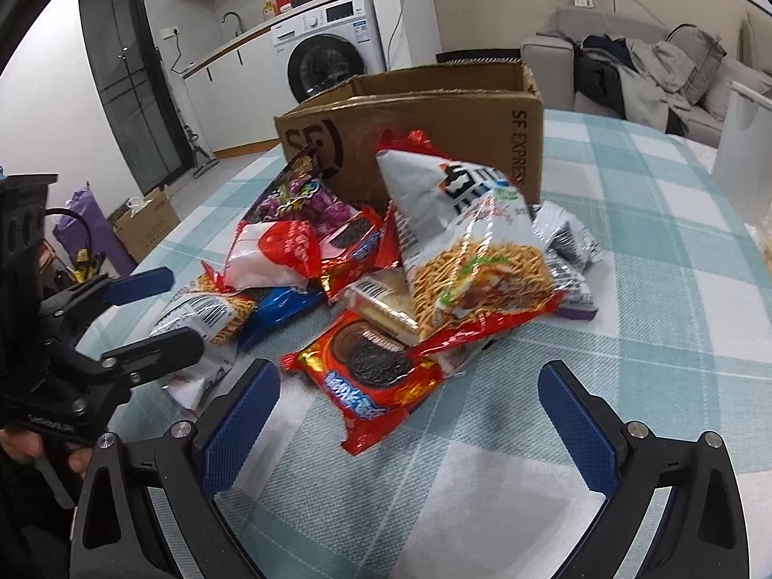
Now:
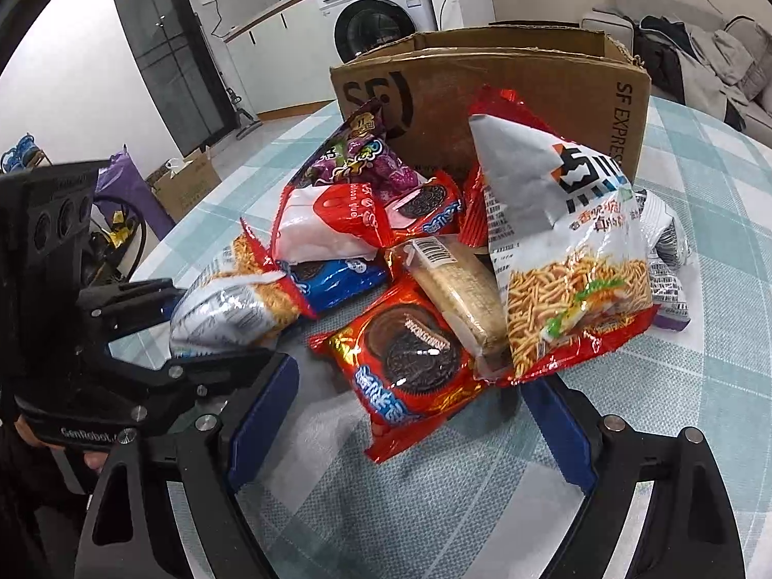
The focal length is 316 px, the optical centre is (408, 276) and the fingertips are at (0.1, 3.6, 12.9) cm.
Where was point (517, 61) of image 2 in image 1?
[423, 103]
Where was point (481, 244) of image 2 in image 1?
[397, 258]
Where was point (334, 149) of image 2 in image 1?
[278, 189]
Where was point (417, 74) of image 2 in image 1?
[344, 121]
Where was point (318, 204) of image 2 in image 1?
[262, 239]
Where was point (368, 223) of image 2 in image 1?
[299, 257]
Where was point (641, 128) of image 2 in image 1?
[538, 147]
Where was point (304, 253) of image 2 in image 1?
[249, 280]
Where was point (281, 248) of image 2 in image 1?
[230, 276]
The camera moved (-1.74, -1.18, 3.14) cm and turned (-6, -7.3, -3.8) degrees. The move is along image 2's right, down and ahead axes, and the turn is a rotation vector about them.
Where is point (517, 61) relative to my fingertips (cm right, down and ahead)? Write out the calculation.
Same point in image 1: (423, 103)
Lens distortion: too large to triangulate
Depth by eye ≈ 13.1 cm
Right of the camera ≈ 5.7 cm
Down from the camera ≈ -11.3 cm
Offset = (right, down, depth) - fingertips = (5.7, -11.3, 13.1) - (0.1, 3.6, 12.9) = (5.6, -14.9, 0.2) cm
Between the fingers? no
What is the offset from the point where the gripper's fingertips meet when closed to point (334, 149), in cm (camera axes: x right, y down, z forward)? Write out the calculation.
Same point in image 1: (278, 189)
Lens distortion: small
With the camera's turn undone = (278, 189) rotated by (6, 7.3, 3.8) degrees = (326, 150)
Disparity in x = 326 - 334 = -8 px, too small to triangulate
Depth by eye ≈ 19.3 cm
Right of the camera ≈ -4.9 cm
Down from the camera ≈ -8.4 cm
Offset = (right, down, depth) - fingertips = (-4.9, -8.4, 19.3) - (0.1, 3.6, 12.9) = (-5.0, -12.0, 6.4) cm
Between the fingers? no
